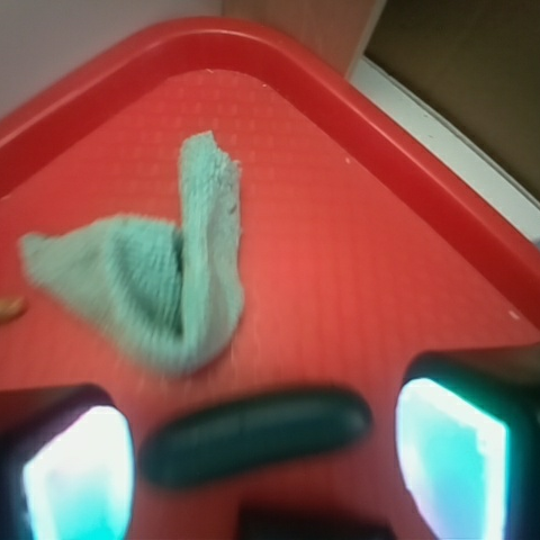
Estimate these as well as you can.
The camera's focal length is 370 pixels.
To reach the dark teal capsule @ 254,434, does the blue cloth @ 168,282 need to go left or right, judging by the image? Answer in JSON. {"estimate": "right"}
Should the dark teal capsule @ 254,434 go down or up in the frame in order to reach the blue cloth @ 168,282? Answer in JSON. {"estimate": "up"}
Is the dark teal capsule @ 254,434 narrow enough for fingers limited to a 2 inches opening? Answer in JSON. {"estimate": true}
